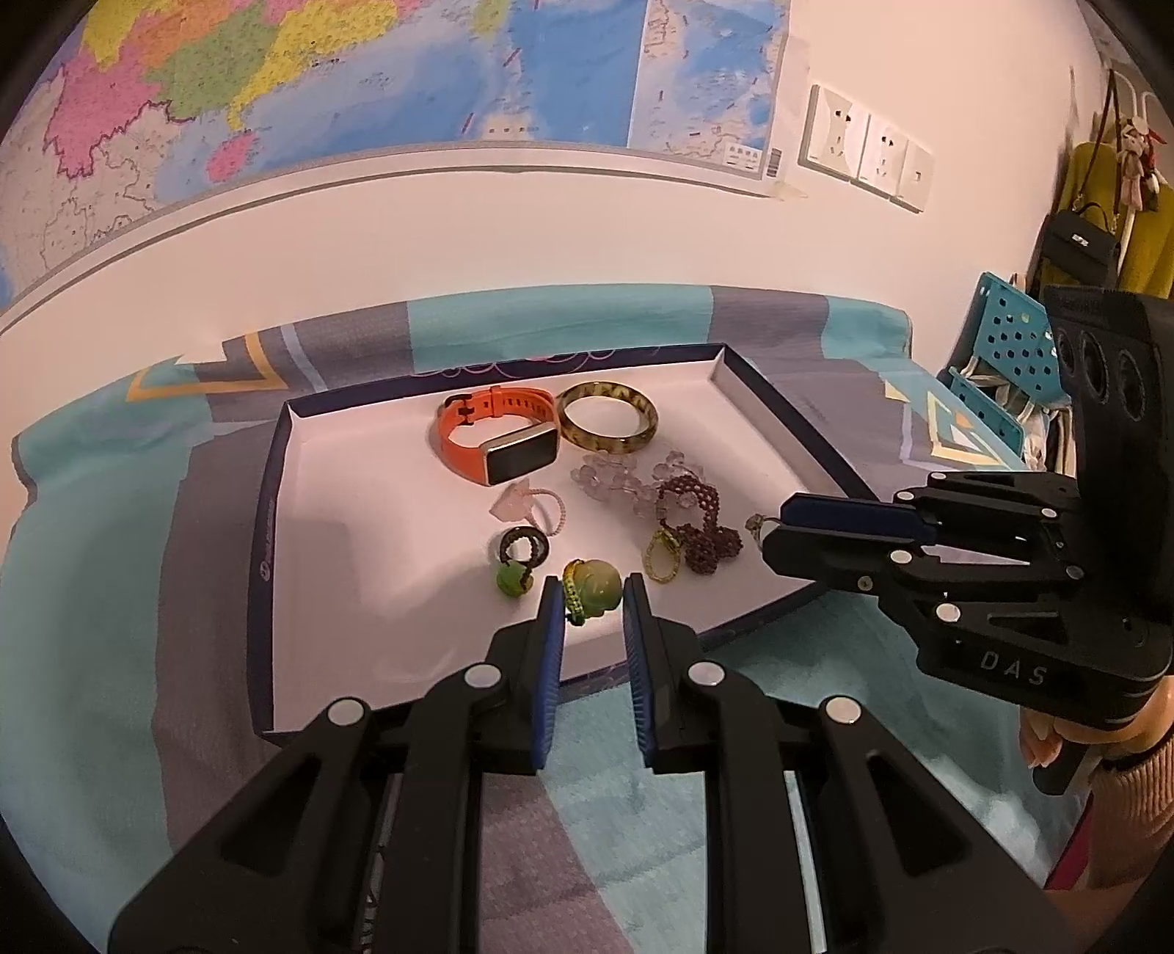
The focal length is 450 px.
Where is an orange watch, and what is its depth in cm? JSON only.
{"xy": [511, 455], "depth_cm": 22.1}
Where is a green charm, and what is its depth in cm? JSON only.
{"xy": [515, 577], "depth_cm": 18.2}
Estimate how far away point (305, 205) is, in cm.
21.2
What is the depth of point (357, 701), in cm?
6.8
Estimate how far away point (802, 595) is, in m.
0.176
